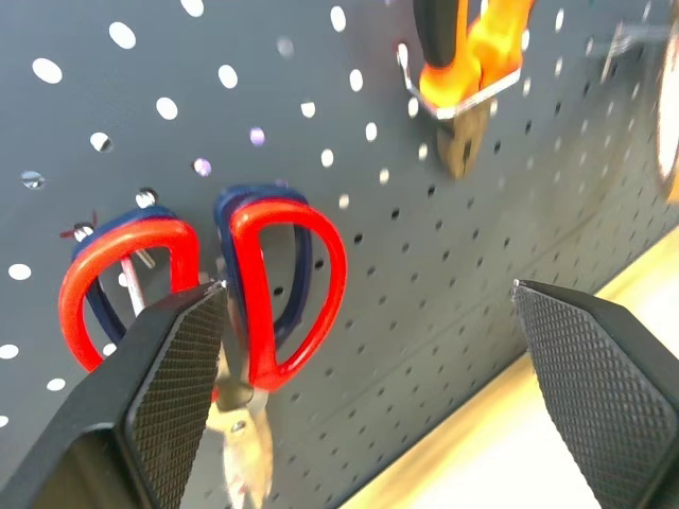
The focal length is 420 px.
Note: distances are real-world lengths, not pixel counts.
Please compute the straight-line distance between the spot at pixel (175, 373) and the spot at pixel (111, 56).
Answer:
9.7 centimetres
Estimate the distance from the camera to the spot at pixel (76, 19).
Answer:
11.0 centimetres
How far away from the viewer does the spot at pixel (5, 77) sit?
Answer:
10.9 centimetres
